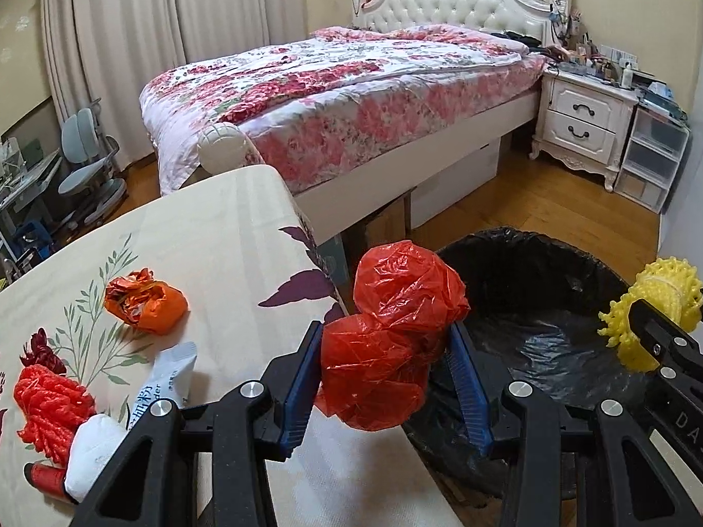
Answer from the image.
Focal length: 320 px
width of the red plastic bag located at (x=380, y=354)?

~4 centimeters

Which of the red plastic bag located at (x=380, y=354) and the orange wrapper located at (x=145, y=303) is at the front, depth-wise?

the red plastic bag

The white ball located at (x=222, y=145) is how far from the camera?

~47 centimeters

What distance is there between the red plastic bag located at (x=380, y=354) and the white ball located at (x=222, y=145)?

~51 centimeters

